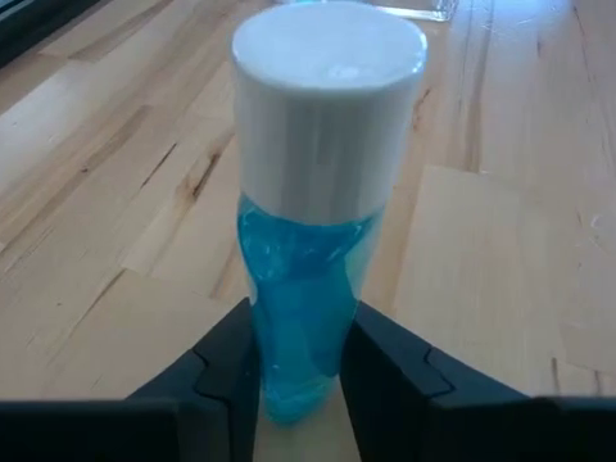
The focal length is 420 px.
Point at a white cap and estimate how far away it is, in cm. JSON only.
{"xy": [329, 57], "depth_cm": 4.3}
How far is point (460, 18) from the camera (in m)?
0.244
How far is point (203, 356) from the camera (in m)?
0.071
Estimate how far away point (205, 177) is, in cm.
16.6
